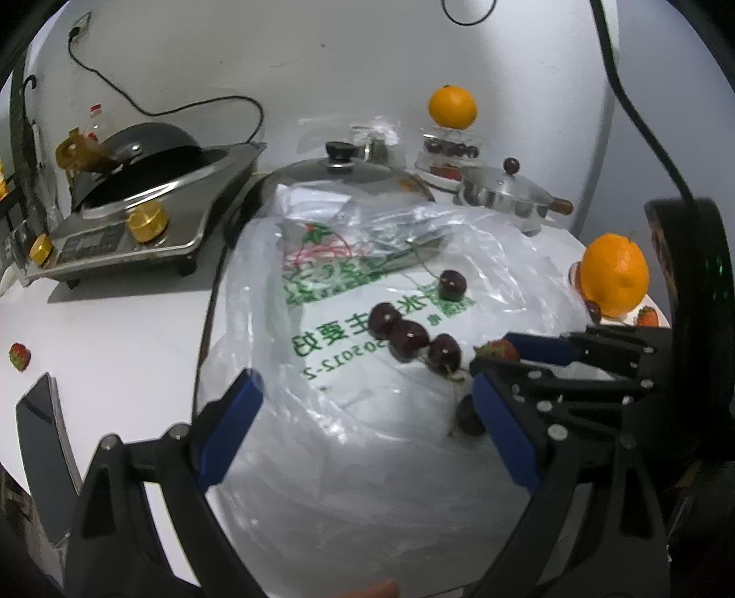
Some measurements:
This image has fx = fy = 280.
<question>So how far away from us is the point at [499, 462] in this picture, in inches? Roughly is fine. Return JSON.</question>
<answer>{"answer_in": 6}</answer>
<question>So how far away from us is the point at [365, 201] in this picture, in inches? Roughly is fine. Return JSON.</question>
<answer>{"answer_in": 10}</answer>
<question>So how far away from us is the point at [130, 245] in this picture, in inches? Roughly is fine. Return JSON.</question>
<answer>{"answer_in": 8}</answer>
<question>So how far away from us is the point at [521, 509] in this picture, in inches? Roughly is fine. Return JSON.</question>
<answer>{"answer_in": 4}</answer>
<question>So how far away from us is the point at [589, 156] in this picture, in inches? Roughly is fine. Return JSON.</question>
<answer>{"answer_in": 24}</answer>
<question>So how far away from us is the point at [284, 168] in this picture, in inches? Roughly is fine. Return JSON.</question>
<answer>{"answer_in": 14}</answer>
